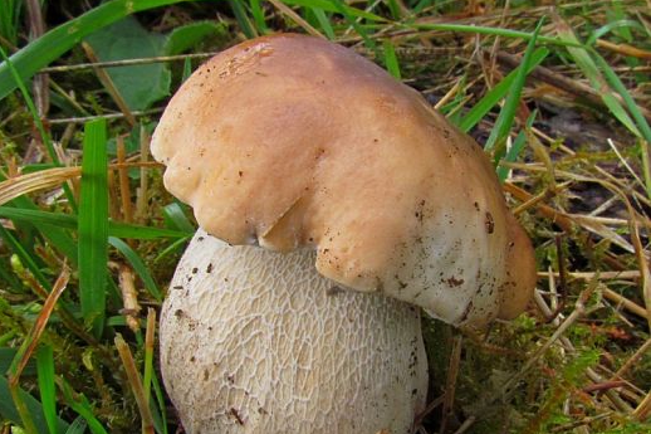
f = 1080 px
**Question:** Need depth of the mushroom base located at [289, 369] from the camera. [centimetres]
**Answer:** Approx. 25.5 cm.

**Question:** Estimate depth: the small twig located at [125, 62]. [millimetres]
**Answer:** Approx. 353 mm.

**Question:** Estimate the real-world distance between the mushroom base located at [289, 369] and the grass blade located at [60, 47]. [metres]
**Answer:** Approx. 0.113 m.

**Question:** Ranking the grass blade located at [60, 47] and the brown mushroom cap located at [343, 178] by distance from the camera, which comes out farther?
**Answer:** The grass blade.

